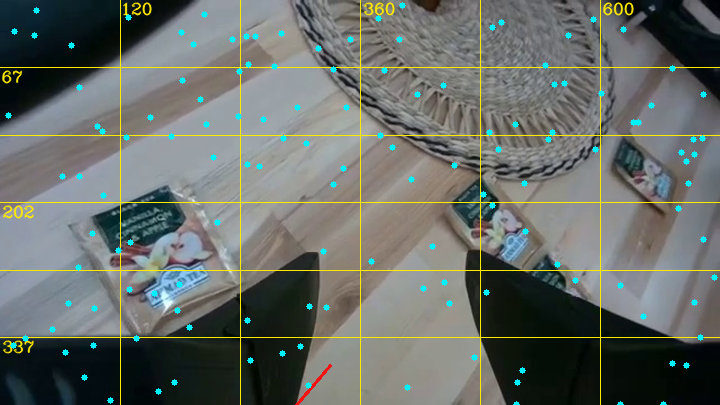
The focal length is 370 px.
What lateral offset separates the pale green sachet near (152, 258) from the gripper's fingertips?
It's 131 mm left.
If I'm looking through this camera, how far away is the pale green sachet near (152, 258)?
Somewhere near 207 mm.
